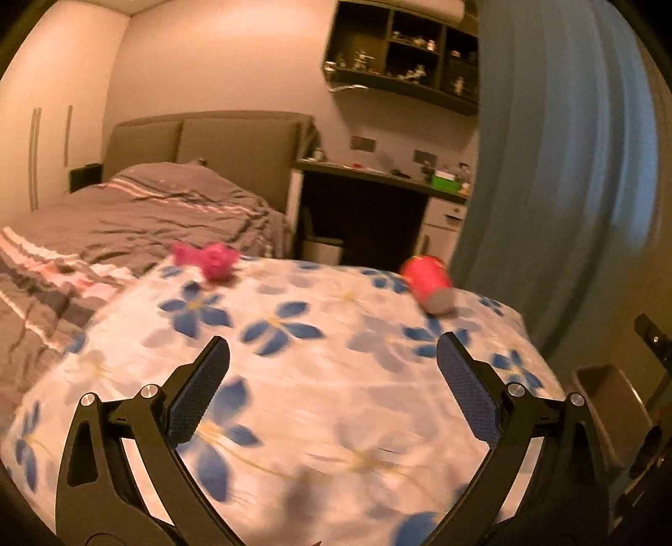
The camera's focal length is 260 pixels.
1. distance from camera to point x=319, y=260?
Approx. 151.5 cm
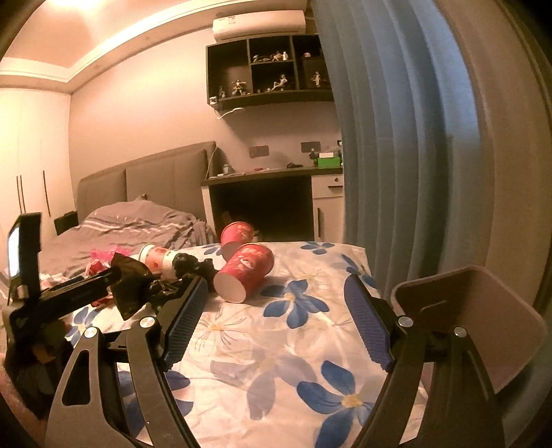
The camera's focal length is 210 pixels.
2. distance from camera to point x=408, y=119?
Approx. 51.5 cm
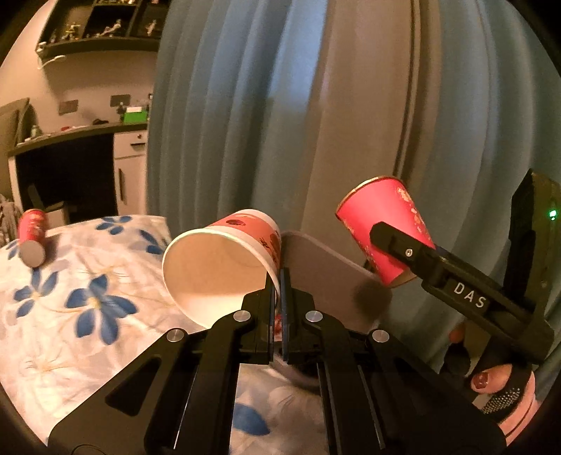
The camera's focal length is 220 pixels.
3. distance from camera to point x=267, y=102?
Approx. 54.5 cm
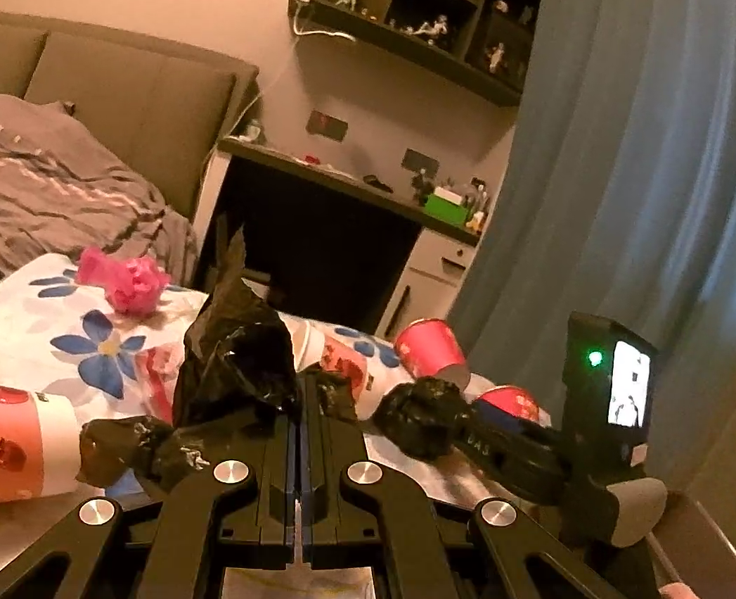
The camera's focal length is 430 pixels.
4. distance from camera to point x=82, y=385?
Approx. 24.4 cm
